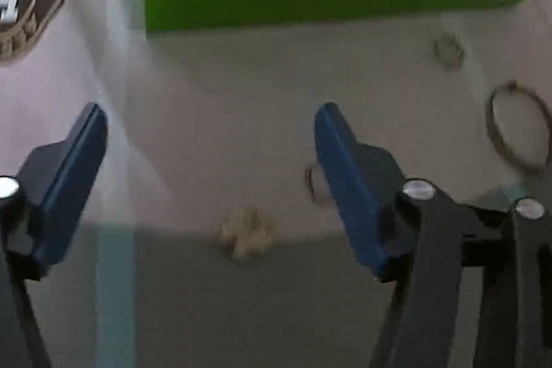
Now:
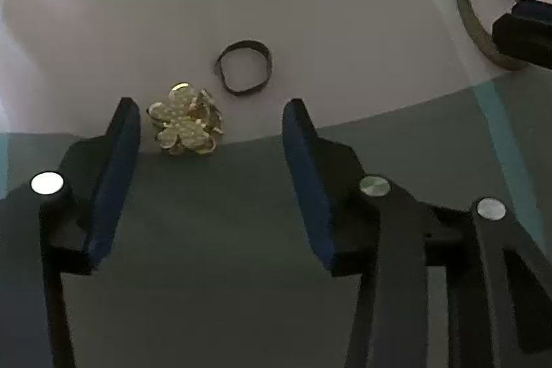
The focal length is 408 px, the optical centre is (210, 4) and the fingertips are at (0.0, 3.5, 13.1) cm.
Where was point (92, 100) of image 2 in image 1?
[205, 206]
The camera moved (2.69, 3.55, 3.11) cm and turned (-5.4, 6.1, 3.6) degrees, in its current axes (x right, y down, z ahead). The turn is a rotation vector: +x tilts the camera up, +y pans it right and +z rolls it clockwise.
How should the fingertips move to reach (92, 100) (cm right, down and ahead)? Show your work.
Same point in image 1: (205, 206)
Lens distortion: too large to triangulate
Estimated depth ≈ 13.1 cm
Right of the camera ≈ -4.0 cm
Down from the camera ≈ 3.2 cm
From the fingertips = (right, down, depth) - fingertips = (-4.0, 3.2, 13.1) - (0.0, 3.5, 13.1) = (-4.0, -0.3, 0.0) cm
Between the fingers? maybe
